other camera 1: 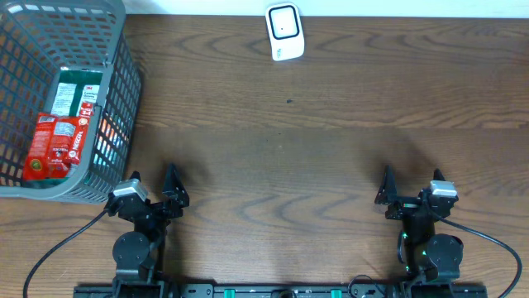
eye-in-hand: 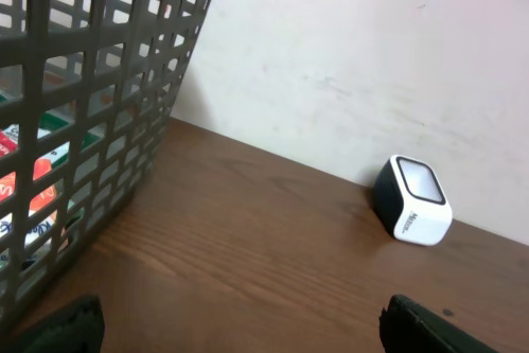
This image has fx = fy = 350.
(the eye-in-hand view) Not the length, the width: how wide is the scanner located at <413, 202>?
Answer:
About 12.4 cm.
